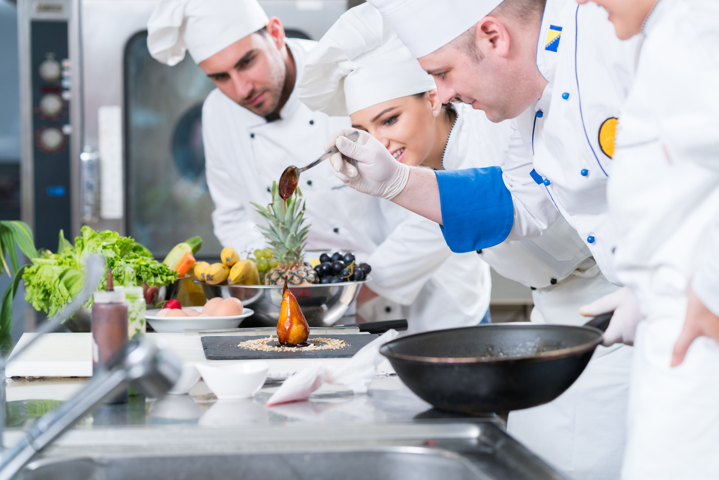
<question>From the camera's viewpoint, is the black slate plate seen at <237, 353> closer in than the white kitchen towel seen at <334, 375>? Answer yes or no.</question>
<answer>no</answer>
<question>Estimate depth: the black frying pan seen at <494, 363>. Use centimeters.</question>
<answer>approx. 119.9 centimeters</answer>
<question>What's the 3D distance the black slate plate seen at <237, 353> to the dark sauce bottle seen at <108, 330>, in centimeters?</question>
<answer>approx. 35.2 centimeters</answer>
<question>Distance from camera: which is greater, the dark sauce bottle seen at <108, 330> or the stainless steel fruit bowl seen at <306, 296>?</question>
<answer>the stainless steel fruit bowl</answer>
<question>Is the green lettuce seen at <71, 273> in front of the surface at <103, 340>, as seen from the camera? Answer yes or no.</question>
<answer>no</answer>
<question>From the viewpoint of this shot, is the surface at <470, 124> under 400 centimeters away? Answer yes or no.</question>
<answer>yes</answer>
